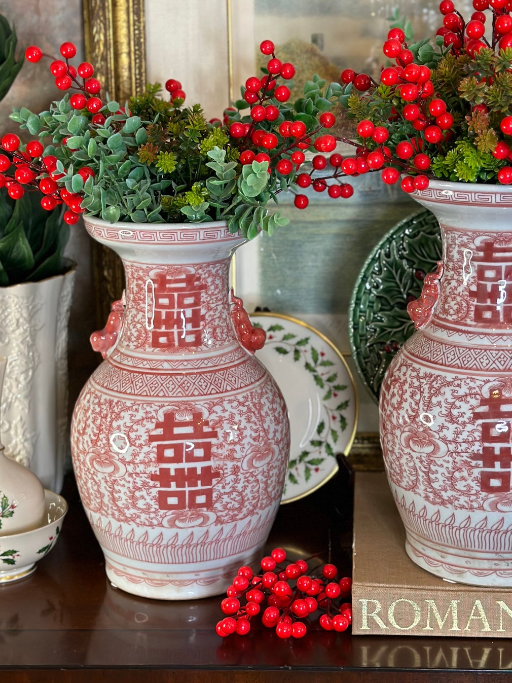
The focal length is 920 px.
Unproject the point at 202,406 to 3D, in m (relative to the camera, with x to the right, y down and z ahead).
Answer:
(-0.04, 0.06, 0.78)

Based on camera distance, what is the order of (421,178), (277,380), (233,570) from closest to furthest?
1. (421,178)
2. (233,570)
3. (277,380)

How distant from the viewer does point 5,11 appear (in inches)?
40.3

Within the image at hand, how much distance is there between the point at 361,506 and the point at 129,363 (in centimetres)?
28

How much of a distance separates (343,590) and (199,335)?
0.85 feet

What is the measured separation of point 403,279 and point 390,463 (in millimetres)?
255

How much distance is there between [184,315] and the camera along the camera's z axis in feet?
2.61

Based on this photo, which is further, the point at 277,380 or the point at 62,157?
the point at 277,380

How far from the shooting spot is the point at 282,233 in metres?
1.02

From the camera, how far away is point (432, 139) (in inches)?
27.0

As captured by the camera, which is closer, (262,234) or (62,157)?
(62,157)

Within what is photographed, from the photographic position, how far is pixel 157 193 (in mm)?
777

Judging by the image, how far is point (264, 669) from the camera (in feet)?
2.41

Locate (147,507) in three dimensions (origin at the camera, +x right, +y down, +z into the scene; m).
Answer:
(-0.09, 0.14, 0.79)

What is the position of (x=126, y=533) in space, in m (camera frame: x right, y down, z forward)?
(-0.11, 0.17, 0.81)

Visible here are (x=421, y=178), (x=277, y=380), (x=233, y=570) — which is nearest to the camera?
(x=421, y=178)

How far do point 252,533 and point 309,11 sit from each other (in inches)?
21.3

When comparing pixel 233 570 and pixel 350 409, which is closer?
pixel 233 570

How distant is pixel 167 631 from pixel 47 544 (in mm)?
157

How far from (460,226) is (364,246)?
0.27 metres

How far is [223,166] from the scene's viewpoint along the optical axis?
0.70 metres

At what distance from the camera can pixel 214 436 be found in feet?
2.56

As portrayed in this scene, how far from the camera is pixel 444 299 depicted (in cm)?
78
